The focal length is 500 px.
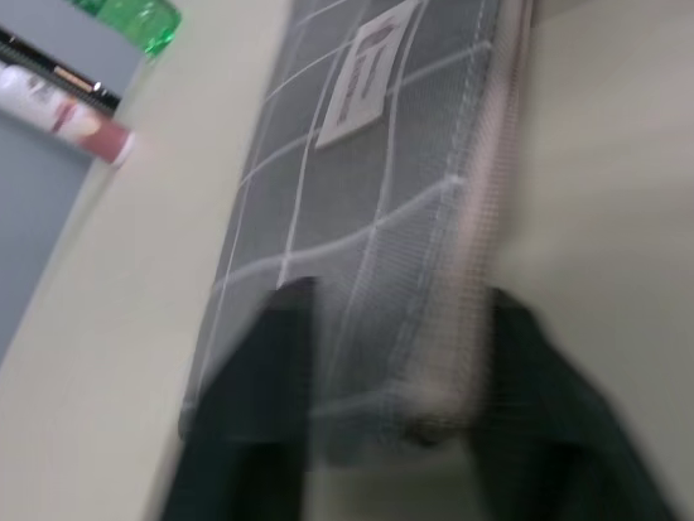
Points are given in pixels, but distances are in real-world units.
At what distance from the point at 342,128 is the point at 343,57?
34 millimetres

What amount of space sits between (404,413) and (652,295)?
0.050m

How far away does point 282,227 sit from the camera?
13.7cm

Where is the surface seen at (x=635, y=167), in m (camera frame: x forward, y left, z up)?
(0.100, -0.057, 0.019)

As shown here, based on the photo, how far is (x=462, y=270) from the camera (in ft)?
0.268

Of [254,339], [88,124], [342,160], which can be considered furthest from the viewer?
[88,124]

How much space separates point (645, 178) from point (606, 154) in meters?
0.011

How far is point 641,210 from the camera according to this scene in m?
0.095

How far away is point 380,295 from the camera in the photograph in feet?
0.296

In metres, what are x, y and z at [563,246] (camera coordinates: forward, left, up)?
(0.103, -0.044, 0.003)

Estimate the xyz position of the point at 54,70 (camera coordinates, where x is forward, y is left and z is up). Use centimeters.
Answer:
(77.1, 46.2, 30.2)

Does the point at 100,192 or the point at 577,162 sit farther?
the point at 100,192

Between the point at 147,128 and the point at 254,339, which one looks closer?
the point at 254,339

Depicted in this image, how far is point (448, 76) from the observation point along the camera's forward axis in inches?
4.34

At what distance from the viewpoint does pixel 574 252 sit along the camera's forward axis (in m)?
0.100

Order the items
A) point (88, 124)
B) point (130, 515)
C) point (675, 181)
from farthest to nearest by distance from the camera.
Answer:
point (88, 124), point (130, 515), point (675, 181)

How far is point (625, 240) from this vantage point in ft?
0.312

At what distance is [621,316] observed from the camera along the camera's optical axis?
9.0 centimetres

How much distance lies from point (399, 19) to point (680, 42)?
7.0cm

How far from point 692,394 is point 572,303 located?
24 millimetres

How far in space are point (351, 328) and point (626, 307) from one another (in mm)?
49

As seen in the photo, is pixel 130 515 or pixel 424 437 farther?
pixel 130 515

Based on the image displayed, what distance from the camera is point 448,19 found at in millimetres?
122
